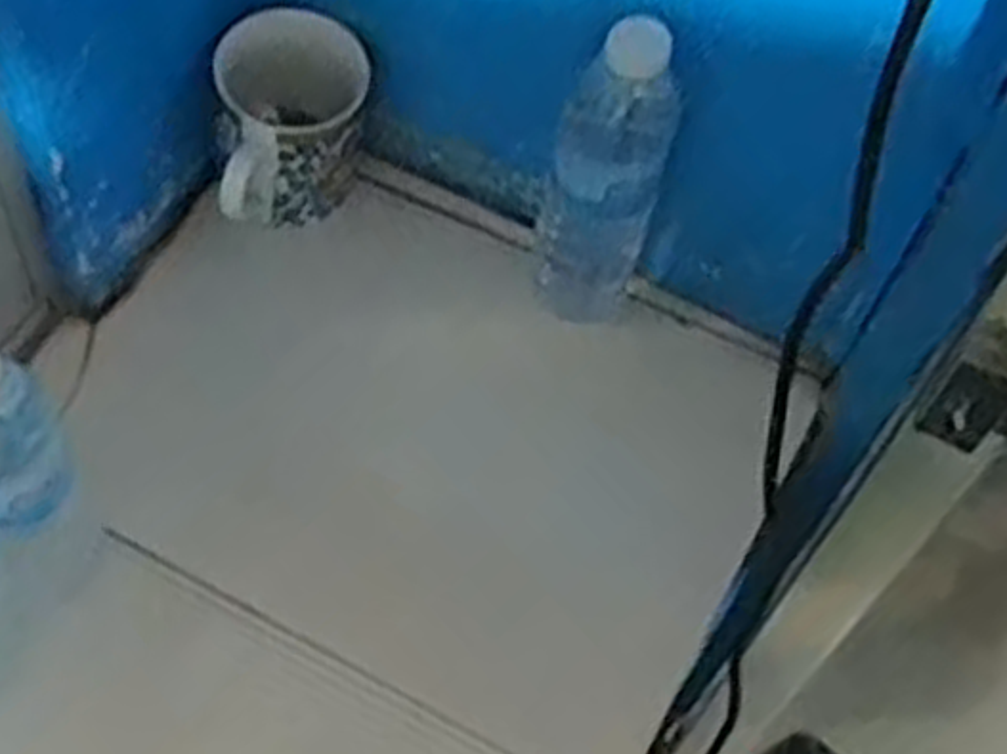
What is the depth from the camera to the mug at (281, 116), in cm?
82.9
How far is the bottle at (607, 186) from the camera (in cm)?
77.5
